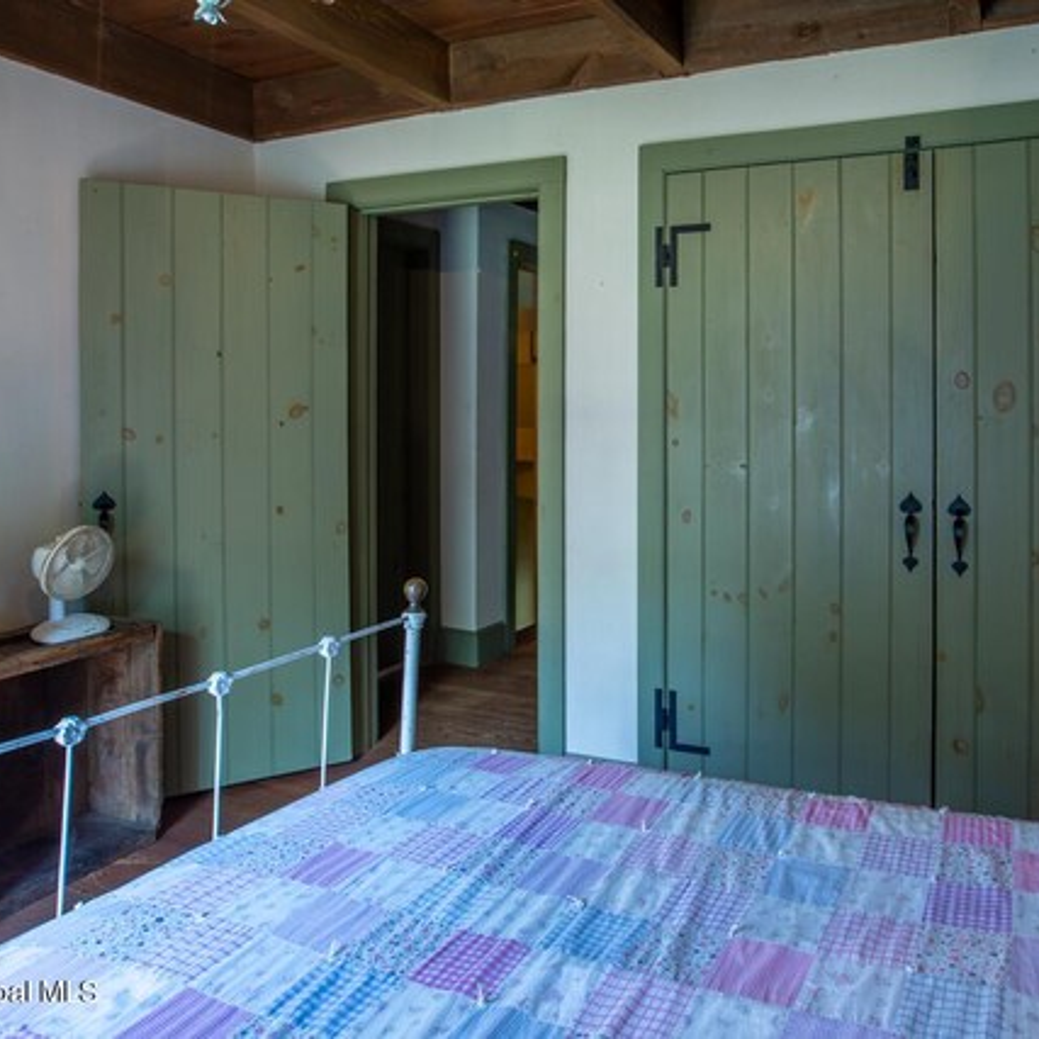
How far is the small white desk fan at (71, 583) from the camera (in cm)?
263.7
